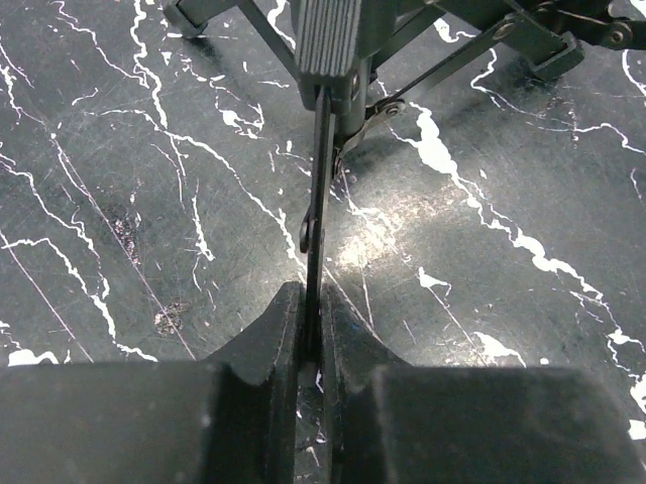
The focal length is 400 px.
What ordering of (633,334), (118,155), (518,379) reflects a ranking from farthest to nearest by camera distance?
1. (118,155)
2. (633,334)
3. (518,379)

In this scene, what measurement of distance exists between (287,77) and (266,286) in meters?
0.089

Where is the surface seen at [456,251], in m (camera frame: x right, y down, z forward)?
(0.054, 0.002, 0.152)

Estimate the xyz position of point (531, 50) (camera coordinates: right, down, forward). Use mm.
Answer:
(78, -70, 140)

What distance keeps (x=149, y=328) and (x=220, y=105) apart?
97mm

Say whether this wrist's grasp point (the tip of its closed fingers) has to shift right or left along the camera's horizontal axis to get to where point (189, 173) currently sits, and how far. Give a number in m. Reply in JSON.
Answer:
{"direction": "left", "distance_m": 0.051}

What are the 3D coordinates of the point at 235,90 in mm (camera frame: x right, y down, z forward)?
(-34, -66, 168)

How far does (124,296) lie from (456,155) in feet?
0.479

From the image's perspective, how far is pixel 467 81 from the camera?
0.160 m

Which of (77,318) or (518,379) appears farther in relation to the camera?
(77,318)

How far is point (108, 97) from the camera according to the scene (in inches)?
6.82

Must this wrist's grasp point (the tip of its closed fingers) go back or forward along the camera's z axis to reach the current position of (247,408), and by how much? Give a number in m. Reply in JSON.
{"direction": "back", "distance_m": 0.102}

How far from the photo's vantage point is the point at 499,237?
0.495ft

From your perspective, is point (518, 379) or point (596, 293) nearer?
point (518, 379)

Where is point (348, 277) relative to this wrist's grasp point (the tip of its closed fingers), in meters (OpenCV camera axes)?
(0.015, -0.006, 0.005)

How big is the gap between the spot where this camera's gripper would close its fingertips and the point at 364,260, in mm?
25

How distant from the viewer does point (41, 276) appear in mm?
166

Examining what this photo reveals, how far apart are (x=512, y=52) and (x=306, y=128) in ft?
0.294

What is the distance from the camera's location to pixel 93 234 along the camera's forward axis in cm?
16.6

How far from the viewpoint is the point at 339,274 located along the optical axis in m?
0.155

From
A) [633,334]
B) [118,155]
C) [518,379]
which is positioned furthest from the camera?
[118,155]

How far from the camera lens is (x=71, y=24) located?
0.589 ft

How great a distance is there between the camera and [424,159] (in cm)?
15.7

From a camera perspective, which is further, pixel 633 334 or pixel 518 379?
pixel 633 334

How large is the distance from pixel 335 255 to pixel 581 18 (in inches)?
4.71

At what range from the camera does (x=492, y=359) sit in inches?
5.74

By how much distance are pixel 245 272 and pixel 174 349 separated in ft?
0.137
